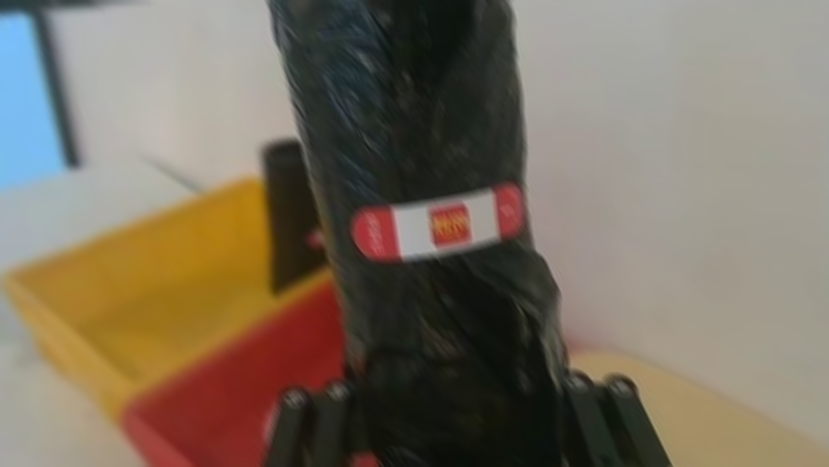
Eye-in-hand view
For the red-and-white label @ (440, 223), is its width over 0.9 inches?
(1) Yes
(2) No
(2)
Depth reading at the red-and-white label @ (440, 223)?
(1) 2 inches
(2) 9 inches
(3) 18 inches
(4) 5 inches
(4)
